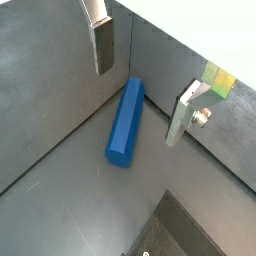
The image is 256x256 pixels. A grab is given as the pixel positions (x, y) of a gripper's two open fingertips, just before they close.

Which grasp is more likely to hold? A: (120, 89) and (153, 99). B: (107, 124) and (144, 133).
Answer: B

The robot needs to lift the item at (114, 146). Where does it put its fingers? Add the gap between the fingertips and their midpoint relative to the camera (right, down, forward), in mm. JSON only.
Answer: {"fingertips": [[111, 118], [143, 126]], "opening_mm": 71, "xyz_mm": [6, -11, 339]}

